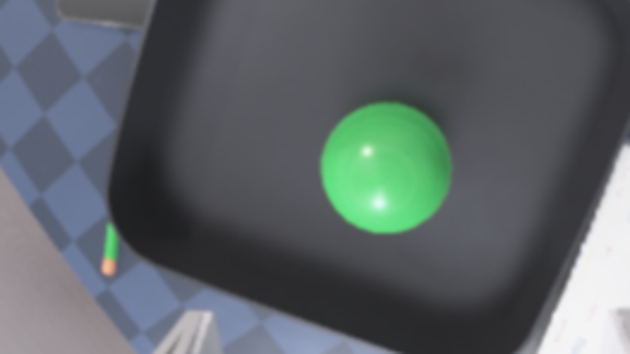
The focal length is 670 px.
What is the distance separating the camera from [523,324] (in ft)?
1.160

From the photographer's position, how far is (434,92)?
0.365 m

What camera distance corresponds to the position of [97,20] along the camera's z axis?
1.259ft

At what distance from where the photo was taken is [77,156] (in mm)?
414

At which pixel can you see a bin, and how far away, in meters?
(343, 34), 0.366 meters

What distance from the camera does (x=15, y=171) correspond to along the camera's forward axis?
42.5 cm

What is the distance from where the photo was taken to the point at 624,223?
319mm

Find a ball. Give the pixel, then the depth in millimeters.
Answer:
(386, 168), 311 millimeters

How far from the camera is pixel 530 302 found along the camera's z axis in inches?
14.08

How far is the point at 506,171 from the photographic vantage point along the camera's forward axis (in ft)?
1.203
